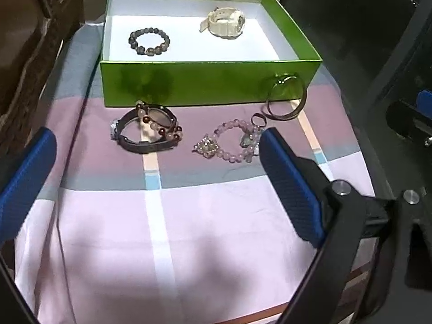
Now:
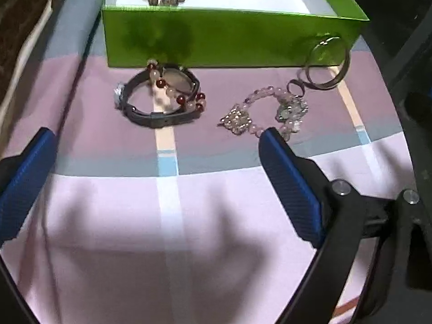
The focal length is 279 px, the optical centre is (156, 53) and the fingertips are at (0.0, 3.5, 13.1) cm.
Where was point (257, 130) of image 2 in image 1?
[224, 154]
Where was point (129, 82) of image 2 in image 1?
[122, 119]
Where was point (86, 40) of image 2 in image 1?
[87, 85]
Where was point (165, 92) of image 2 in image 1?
[150, 126]
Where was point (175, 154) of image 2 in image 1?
[158, 173]
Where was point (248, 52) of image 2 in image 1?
[218, 92]
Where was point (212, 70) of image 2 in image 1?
[187, 108]
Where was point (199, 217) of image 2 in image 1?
[178, 221]
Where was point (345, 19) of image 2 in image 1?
[300, 61]
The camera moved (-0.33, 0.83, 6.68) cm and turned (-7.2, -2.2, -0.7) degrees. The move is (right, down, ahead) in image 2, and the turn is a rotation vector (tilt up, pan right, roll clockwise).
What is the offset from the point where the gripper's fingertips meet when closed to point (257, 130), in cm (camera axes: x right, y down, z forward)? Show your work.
Match in image 1: (224, 154)
Lens distortion: too large to triangulate
Estimated depth ~ 22.6 cm
Right of the camera ~ 8.9 cm
Down from the camera ~ 6.8 cm
Offset = (right, down, depth) - fingertips = (8.9, 6.8, 22.6) - (0.0, 3.5, 13.1) = (8.9, 3.3, 9.5) cm
Between the fingers? no
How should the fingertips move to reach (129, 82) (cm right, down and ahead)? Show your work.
Match in image 1: (122, 119)
Lens distortion: small
With the camera's turn undone = (122, 119) rotated by (7.2, 2.2, 0.7) degrees = (133, 82)
Parallax in x = 133 - 129 = 4 px, too small to triangulate
Estimated depth ~ 23.2 cm
Right of the camera = (x - centre x) * depth / focal length = (129 - 156) * 23.2 / 279 = -2.2 cm
Down from the camera = (y - centre y) * depth / focal length = (82 - 53) * 23.2 / 279 = 2.4 cm
Offset = (right, down, depth) - fingertips = (-2.2, 2.4, 23.2) - (0.0, 3.5, 13.1) = (-2.2, -1.1, 10.1) cm
Between the fingers? no
